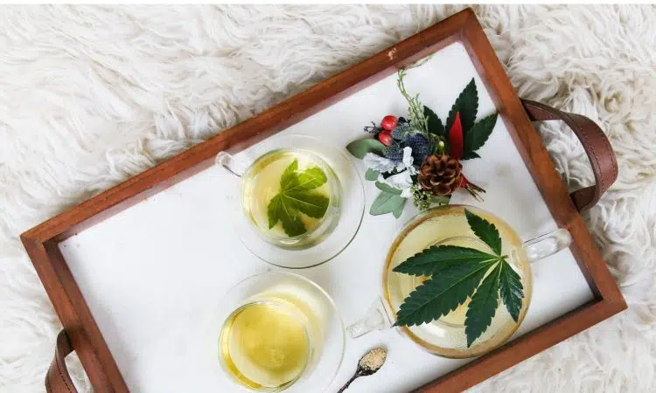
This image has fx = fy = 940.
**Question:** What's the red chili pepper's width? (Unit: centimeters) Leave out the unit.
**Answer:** 1.4

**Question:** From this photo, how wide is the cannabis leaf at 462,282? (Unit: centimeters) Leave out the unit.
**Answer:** 12.6

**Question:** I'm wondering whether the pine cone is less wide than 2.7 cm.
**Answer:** No

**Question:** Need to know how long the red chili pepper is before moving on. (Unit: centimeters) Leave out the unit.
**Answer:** 5.1

